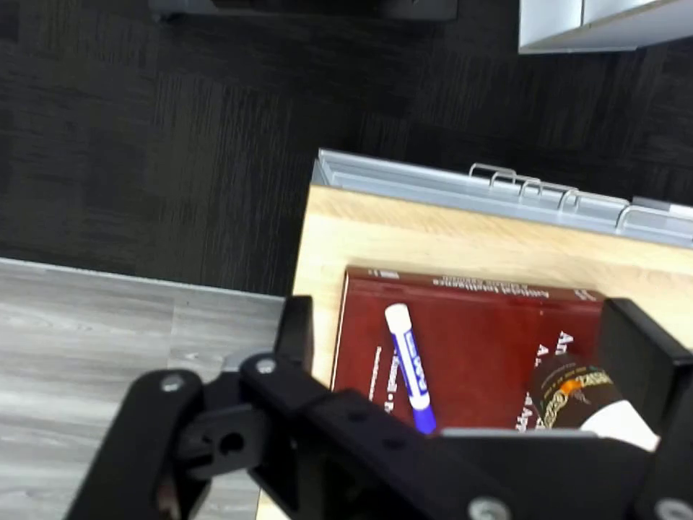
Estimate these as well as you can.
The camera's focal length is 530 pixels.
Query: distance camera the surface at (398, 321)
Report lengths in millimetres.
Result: That's 432 mm.
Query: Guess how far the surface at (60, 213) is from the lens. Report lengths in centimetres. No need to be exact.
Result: I'd estimate 128 cm.
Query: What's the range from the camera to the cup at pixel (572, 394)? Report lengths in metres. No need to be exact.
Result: Around 0.40 m.
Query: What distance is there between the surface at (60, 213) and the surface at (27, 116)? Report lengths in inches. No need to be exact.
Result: Around 9 in, point to point.
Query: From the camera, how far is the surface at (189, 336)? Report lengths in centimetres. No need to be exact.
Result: Maybe 138 cm.
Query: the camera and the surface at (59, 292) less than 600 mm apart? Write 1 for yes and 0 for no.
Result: 0
